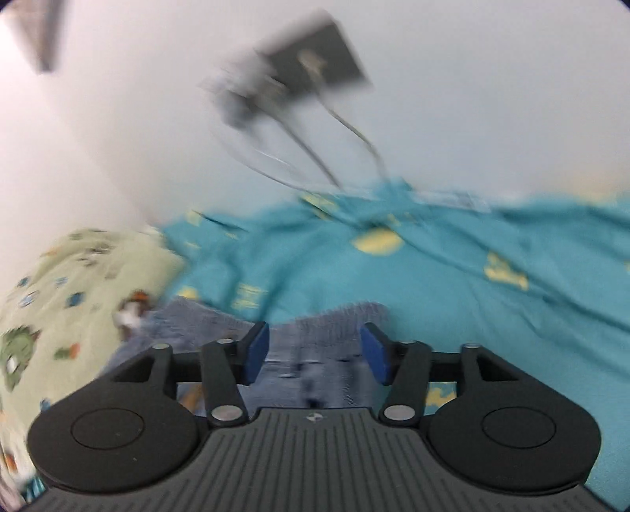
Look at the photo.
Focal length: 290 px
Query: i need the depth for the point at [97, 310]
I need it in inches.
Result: I'd estimate 18 in.
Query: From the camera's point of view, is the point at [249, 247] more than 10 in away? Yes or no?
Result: yes
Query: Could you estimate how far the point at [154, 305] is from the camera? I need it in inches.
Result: It's about 18 in away.
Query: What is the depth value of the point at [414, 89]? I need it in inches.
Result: It's roughly 10 in from the lens.
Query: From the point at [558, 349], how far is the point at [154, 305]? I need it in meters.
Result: It comes to 0.56 m.
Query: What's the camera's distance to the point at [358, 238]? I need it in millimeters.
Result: About 358 mm.
